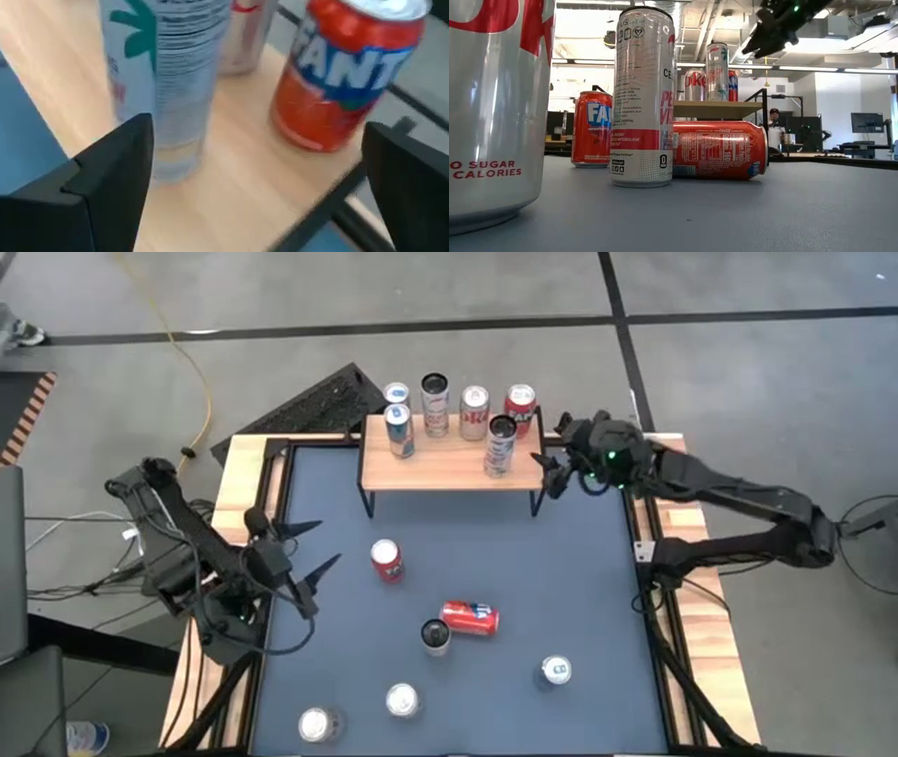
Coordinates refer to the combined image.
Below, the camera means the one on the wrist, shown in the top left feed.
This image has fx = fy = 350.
The orange Fanta can @ column 355, row 67 lies ahead of the gripper tips, along the gripper axis, by 3.2 inches.
Lining my fingers up with the orange Fanta can @ column 355, row 67 takes a sideways move of 2.2 inches to the right.
